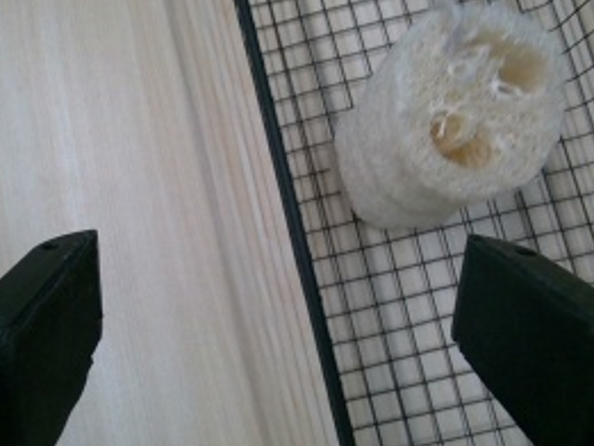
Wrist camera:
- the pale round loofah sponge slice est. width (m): 0.058
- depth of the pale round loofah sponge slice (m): 0.155
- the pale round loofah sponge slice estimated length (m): 0.092
